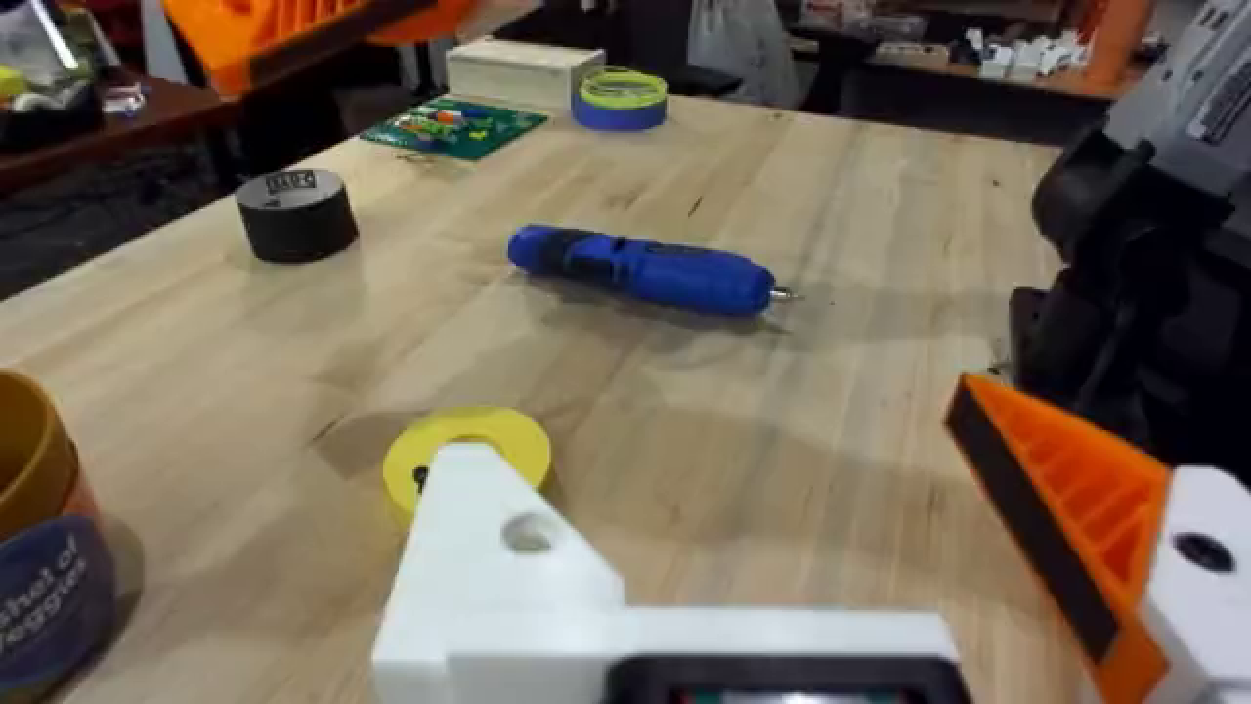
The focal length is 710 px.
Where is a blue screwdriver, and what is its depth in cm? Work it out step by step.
Location: (646, 270)
Endpoints: (507, 249), (790, 294)
Apparent span = √((790 − 507)² + (294 − 249)²) = 287 px
True span ≈ 22.5 cm
Depth = focal length × true span ÷ apparent span = 710 × 22.5 ÷ 287 = 55.7 cm
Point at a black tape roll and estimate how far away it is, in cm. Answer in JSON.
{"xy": [300, 212], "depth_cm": 57.2}
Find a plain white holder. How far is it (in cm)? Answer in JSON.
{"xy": [499, 570], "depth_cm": 12.3}
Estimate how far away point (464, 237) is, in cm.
63.7
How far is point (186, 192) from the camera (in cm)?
296.2
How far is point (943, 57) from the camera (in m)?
1.693
